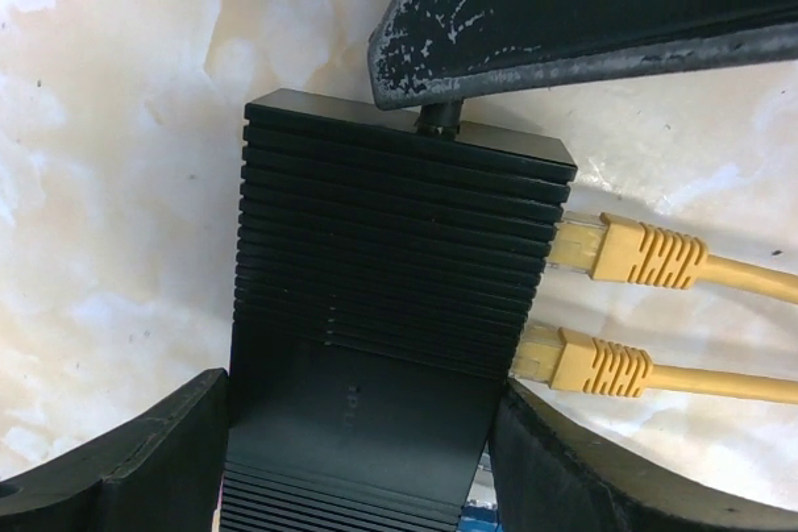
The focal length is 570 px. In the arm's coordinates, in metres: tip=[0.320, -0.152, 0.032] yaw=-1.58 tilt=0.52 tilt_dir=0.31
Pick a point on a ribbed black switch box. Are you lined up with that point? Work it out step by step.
Ribbed black switch box: at (398, 220)
Going straight down, the gripper lands at: (355, 389)
Offset right in the image ~ 0.012 m
Offset up in the image ~ 0.049 m
Image right, in the arm's axes = (cos(yaw), sin(yaw)) = (cos(-1.58), sin(-1.58)) = (-0.009, -1.000)
Image up, in the arm's axes = (-sin(yaw), cos(yaw)) = (1.000, -0.009)
Move = offset right * image right + offset up * image up = 0.012 * (-0.009, -1.000) + 0.049 * (1.000, -0.009) = (0.049, -0.012) m
Goal = tip + move = (0.320, -0.152) + (0.049, -0.012) = (0.369, -0.164) m
Length of the move = sqrt(0.049**2 + (-0.012)**2) = 0.050 m
Lined up (within 0.02 m)? 0.050 >= 0.02, so no
